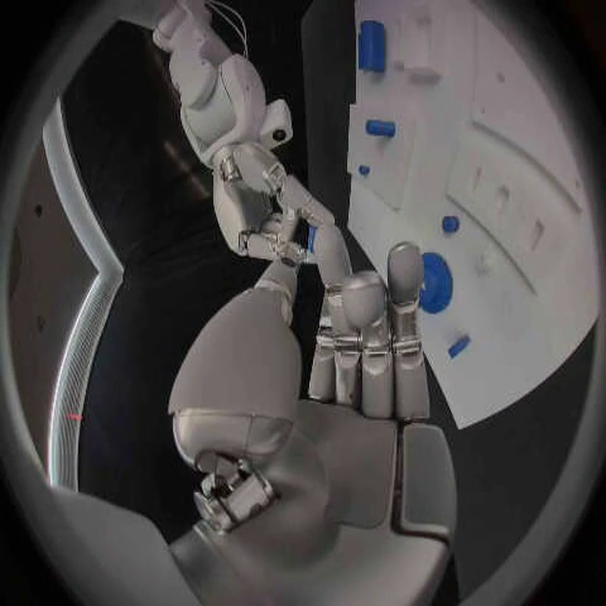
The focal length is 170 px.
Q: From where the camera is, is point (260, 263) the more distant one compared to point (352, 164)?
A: yes
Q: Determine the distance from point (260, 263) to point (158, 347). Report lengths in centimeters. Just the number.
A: 65.5
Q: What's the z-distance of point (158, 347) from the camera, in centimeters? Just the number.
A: 65.8
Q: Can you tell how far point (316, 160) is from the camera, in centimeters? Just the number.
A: 46.3
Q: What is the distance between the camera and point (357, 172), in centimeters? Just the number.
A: 25.1
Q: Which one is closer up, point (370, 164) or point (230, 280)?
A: point (370, 164)
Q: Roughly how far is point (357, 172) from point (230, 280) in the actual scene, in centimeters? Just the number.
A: 78.1
